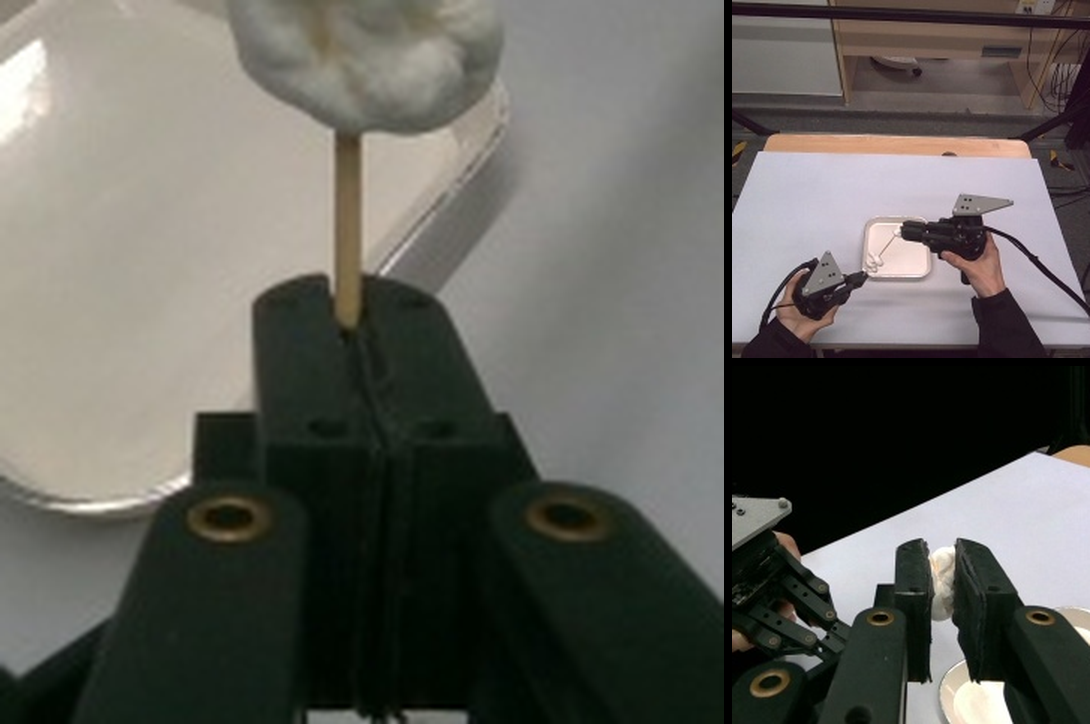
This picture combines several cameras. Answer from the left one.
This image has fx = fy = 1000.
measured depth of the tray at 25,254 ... 9 in
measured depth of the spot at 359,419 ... 3 in
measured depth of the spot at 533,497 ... 3 in
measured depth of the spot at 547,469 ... 8 in
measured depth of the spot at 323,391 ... 4 in
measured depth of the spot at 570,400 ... 8 in
